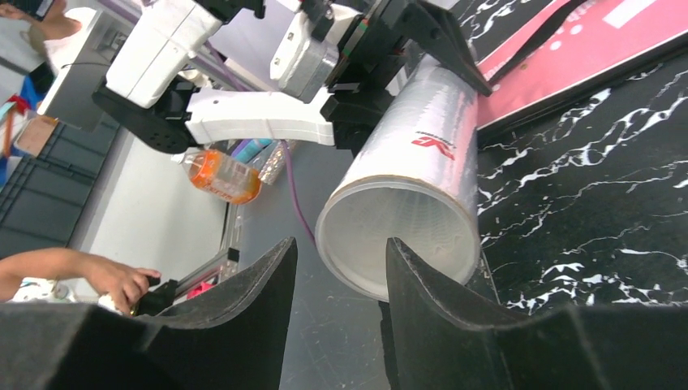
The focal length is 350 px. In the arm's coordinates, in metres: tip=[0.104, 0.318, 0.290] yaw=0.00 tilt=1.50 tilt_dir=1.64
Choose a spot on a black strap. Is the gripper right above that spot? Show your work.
Black strap: at (552, 23)
Spot straight below the gripper: (362, 256)
Offset right in the picture ≈ 0.121 m
Offset up in the picture ≈ 0.343 m
Picture right, in the arm's axes = (cos(yaw), sin(yaw)) = (cos(0.00), sin(0.00)) = (1.000, 0.000)
Picture up, in the arm's axes = (-sin(yaw), cos(yaw)) = (0.000, 1.000)
Move = offset right × picture right + offset up × picture up = 0.121 × (1.000, 0.000) + 0.343 × (0.000, 1.000) = (0.121, 0.343) m
Goal = tip + move = (0.104, 0.318) + (0.121, 0.343) = (0.225, 0.661) m
Length of the move = √(0.121² + 0.343²) = 0.364 m
Lined up (within 0.02 m)? 0.364 ≥ 0.02, so no
